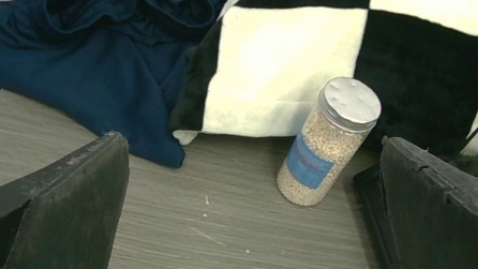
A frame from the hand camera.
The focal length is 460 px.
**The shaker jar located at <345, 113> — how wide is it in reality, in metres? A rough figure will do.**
0.05

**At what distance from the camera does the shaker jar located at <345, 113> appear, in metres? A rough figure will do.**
0.41

